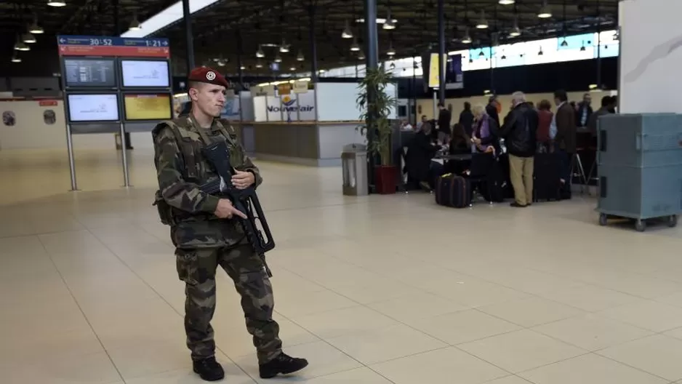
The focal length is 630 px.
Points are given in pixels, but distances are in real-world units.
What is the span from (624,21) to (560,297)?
4.32 meters

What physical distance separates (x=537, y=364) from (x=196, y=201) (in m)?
1.88

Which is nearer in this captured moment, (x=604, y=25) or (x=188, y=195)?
(x=188, y=195)

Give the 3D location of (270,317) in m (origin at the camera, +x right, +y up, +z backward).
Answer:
(-0.35, -0.61, -3.09)

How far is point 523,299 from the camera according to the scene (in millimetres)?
4328

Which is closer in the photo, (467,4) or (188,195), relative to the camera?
(188,195)

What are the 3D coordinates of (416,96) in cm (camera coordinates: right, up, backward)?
(411, 517, -3428)

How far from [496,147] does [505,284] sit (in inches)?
179

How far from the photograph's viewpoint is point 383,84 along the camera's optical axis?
9812 millimetres

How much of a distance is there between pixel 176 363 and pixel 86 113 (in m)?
9.17

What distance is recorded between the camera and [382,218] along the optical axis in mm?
7777

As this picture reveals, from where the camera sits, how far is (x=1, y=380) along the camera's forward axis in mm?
3268

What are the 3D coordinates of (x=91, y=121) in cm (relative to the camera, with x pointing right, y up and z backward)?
(-454, 128, -1153)

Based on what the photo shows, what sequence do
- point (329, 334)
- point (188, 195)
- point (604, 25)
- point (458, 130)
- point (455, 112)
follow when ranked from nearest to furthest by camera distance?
point (188, 195)
point (329, 334)
point (458, 130)
point (604, 25)
point (455, 112)

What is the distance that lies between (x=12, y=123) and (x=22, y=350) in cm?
2758

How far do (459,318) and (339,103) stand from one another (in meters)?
12.3

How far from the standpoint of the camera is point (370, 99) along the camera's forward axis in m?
9.92

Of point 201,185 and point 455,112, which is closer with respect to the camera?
point 201,185

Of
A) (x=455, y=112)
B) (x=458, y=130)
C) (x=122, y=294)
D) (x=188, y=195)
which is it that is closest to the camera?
(x=188, y=195)

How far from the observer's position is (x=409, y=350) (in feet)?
11.3

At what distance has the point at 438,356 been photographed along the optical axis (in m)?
3.36

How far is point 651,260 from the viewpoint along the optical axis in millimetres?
5320

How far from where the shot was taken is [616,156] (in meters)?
6.66
